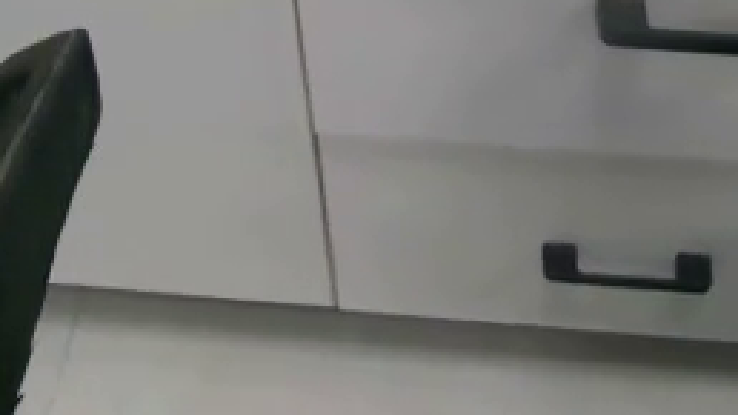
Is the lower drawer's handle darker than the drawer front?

Yes, the handle is darker than the drawer front.

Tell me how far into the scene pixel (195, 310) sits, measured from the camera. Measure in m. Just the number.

0.804

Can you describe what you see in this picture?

Pale cabinet fronts with black bar handles sit above a light surface, with a dark gripper finger at the left edge.

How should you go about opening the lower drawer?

Grip its handle and pull gently.

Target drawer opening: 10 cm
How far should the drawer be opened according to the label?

10 cm

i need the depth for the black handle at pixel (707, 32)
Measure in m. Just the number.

0.395

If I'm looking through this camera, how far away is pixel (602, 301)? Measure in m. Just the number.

0.636

